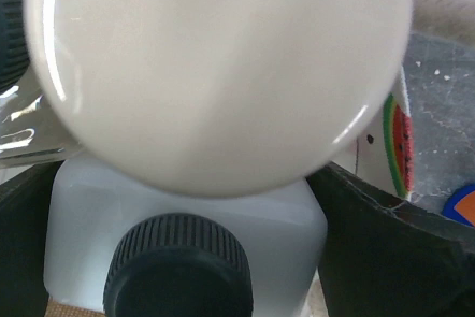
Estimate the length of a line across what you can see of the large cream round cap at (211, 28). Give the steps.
Real size ≈ 4.7 cm
Edges: (26, 28), (409, 28)
Apparent size = 409 - 26 = 383 px
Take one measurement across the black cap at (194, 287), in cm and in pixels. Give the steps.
Real size ≈ 3.3 cm
Edges: (104, 287), (252, 287)
Apparent size = 252 - 104 = 148 px
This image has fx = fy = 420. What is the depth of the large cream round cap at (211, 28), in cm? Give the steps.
Depth = focal length * real size / apparent size = 420 * 4.7 / 383 = 5.2 cm
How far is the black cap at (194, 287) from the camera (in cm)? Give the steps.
Depth = focal length * real size / apparent size = 420 * 3.3 / 148 = 9.4 cm
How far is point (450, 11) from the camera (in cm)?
7.8
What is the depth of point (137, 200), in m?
0.105
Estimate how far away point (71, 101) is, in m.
0.055
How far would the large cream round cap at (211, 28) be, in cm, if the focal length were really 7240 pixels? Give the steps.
Depth = focal length * real size / apparent size = 7240 * 4.7 / 383 = 88.8 cm
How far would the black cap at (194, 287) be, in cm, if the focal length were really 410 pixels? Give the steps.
Depth = focal length * real size / apparent size = 410 * 3.3 / 148 = 9.1 cm
